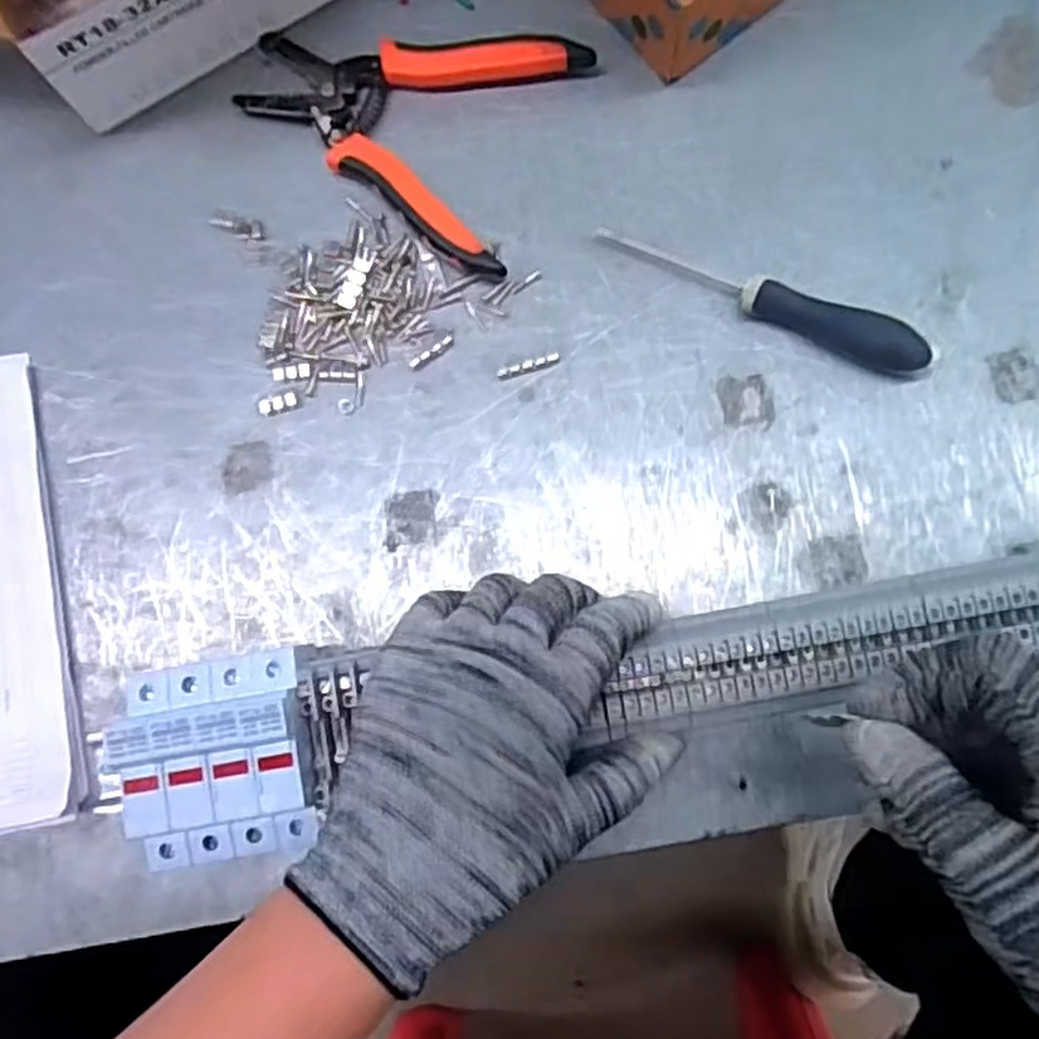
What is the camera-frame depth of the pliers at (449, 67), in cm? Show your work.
Opposite edges: (262, 52), (596, 55)
Actual span parallel to the image plane ≈ 16.2 cm
Apparent span = √((596 - 262)² + (55 - 52)²) = 334 px
Focal length ≈ 840 px
Depth = focal length × actual span / apparent span = 840 × 16.2 / 334 = 40.7 cm
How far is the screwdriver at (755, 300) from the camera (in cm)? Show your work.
Opposite edges: (595, 239), (934, 353)
Actual span parallel to the image plane ≈ 16.2 cm
Apparent span = √((934 - 595)² + (353 - 239)²) = 358 px
Depth = focal length × actual span / apparent span = 840 × 16.2 / 358 = 38.0 cm
